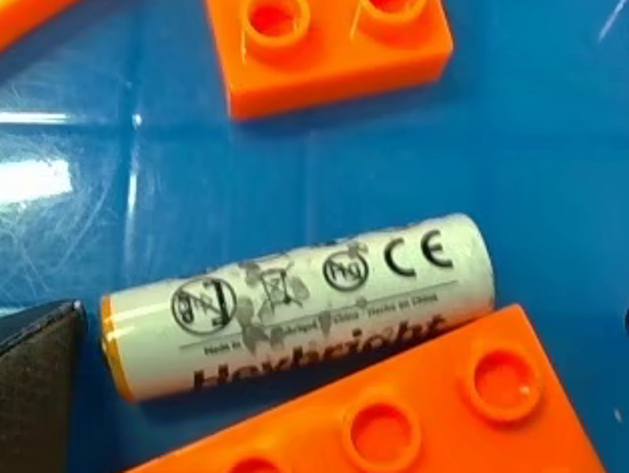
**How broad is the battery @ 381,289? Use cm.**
1.4 centimetres

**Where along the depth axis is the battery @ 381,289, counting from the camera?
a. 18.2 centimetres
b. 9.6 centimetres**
b. 9.6 centimetres

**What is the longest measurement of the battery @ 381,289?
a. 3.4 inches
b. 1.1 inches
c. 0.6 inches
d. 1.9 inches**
d. 1.9 inches

